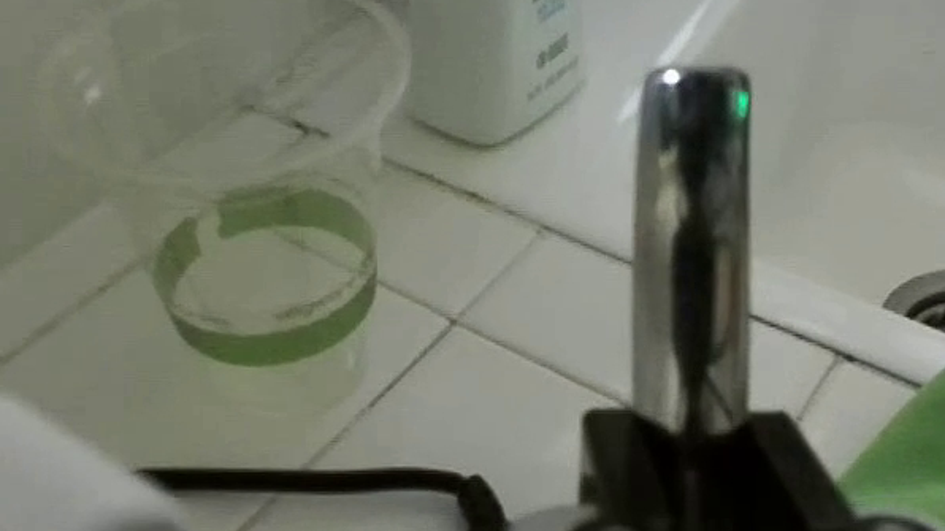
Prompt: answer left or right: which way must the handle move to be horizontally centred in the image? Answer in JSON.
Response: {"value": "left"}

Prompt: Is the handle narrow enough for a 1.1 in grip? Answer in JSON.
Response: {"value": true}

